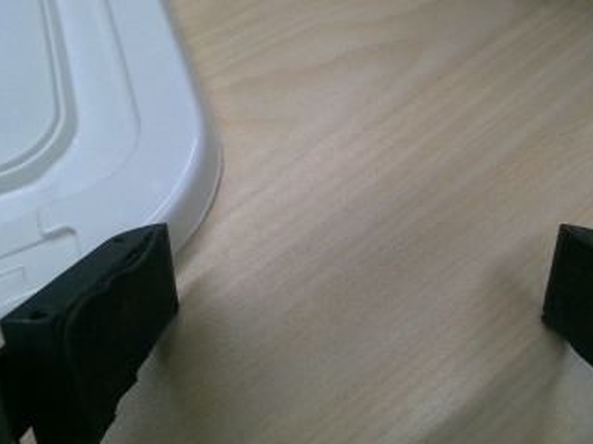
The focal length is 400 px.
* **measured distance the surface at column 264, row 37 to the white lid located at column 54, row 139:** 3.0 inches
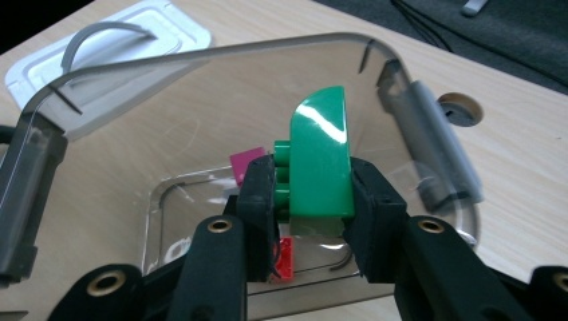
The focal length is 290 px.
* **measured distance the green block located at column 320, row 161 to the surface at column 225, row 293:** 2.2 inches
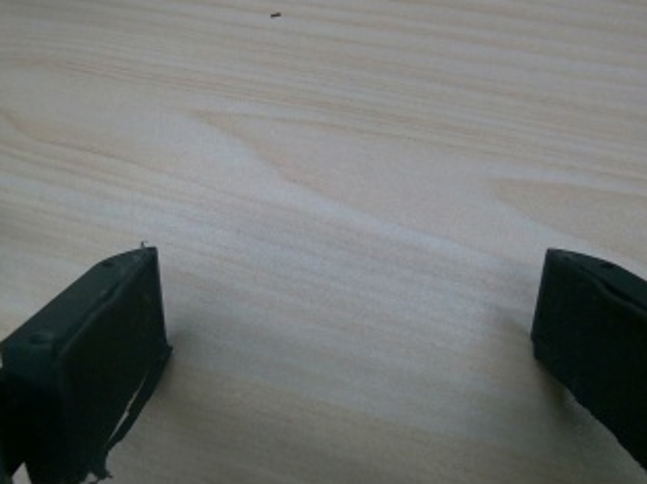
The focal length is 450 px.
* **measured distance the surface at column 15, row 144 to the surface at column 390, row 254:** 4.4 inches
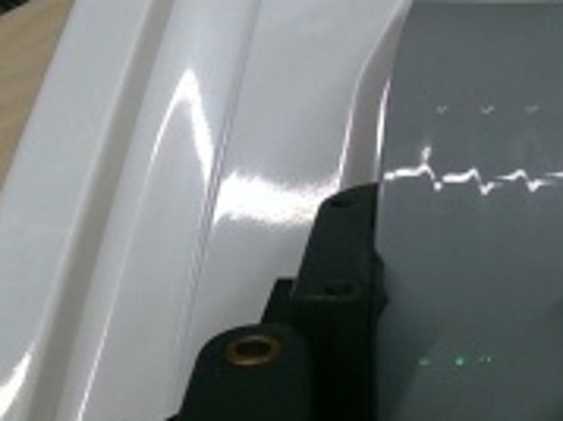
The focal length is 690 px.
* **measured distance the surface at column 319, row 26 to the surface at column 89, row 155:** 2.2 inches
